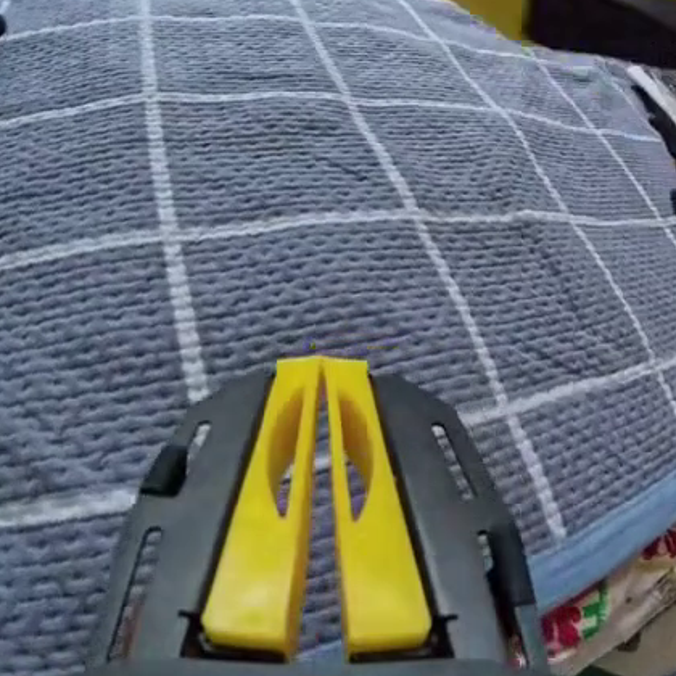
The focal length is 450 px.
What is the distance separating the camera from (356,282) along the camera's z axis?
0.28 metres

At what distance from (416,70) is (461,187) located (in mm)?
194

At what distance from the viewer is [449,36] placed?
0.53 metres

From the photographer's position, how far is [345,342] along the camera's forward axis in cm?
25.9

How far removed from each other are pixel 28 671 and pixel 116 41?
49.4cm

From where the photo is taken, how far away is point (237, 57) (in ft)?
1.25

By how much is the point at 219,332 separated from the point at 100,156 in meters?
0.17

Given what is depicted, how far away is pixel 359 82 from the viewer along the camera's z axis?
1.350ft

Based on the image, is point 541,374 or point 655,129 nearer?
point 541,374

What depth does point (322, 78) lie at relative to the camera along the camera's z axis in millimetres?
398

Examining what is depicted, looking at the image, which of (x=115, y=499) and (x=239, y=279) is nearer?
(x=115, y=499)

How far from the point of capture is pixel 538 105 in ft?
1.63

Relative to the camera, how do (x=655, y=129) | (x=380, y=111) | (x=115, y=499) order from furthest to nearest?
(x=655, y=129)
(x=380, y=111)
(x=115, y=499)

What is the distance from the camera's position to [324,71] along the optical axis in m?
0.41

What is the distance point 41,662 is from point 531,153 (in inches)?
21.80

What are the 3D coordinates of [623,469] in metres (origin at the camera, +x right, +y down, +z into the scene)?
(0.199, 0.088, 0.271)

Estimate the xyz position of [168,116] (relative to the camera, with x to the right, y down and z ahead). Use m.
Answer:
(-0.132, -0.175, 0.319)

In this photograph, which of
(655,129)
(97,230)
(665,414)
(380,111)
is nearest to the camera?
(97,230)

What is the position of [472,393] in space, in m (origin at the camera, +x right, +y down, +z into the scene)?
(0.081, 0.033, 0.267)

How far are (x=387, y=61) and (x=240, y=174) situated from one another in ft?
0.86

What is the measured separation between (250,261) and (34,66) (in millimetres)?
315

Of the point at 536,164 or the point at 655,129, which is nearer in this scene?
the point at 536,164

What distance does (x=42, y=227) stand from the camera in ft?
0.82
